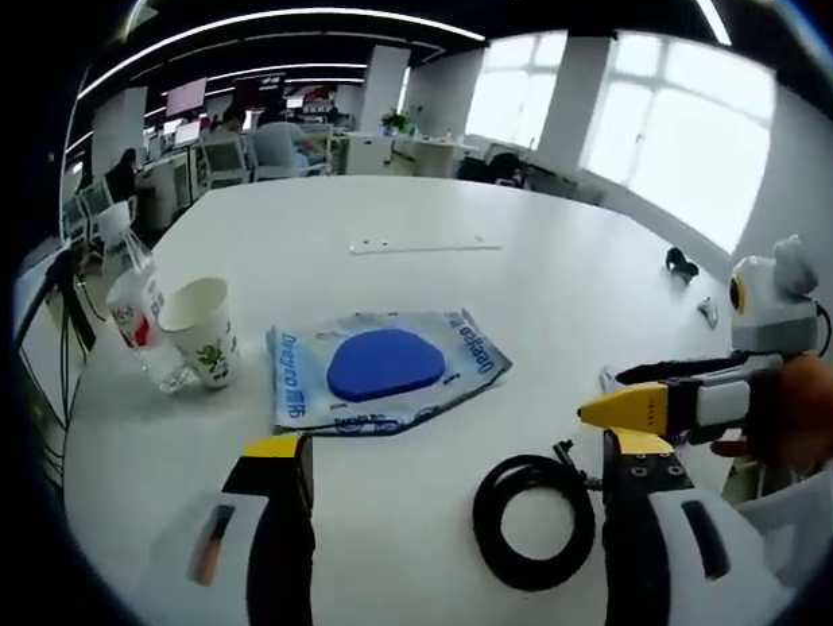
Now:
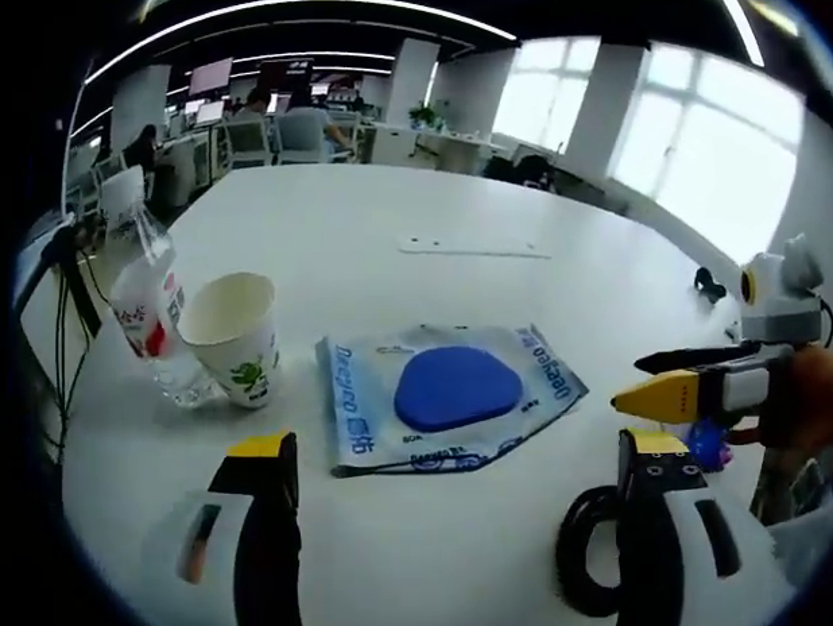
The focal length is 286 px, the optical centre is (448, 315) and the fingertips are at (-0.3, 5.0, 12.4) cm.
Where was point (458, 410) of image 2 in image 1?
[382, 383]
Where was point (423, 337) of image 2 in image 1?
[358, 324]
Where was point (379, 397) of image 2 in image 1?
[315, 373]
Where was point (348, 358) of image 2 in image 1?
[292, 343]
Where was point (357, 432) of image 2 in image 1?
[293, 401]
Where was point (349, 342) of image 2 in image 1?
[296, 330]
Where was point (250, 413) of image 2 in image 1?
[216, 391]
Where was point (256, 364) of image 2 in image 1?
[216, 347]
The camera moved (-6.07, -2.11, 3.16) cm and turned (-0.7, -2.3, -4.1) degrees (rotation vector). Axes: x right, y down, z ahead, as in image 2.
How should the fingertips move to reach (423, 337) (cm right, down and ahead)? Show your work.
Same point in image 1: (358, 324)
Lens distortion: too large to triangulate
Depth by eye ≈ 25.9 cm
Right of the camera = (x − centre x) × depth ÷ focal length = (423 − 448) × 25.9 ÷ 286 = -2.3 cm
Down from the camera = (y − centre y) × depth ÷ focal length = (337 − 315) × 25.9 ÷ 286 = 2.0 cm
Offset = (right, down, depth) − fingertips = (-2.3, 2.0, 25.9) − (-0.3, 5.0, 12.4) = (-2.0, -3.0, 13.5) cm
Between the fingers? no
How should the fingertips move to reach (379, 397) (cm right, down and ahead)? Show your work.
Same point in image 1: (315, 373)
Lens distortion: too large to triangulate
Depth by eye ≈ 20.5 cm
Right of the camera ≈ -5.2 cm
Down from the camera ≈ 6.2 cm
Offset = (right, down, depth) − fingertips = (-5.2, 6.2, 20.5) − (-0.3, 5.0, 12.4) = (-4.9, 1.2, 8.1) cm
Between the fingers? no
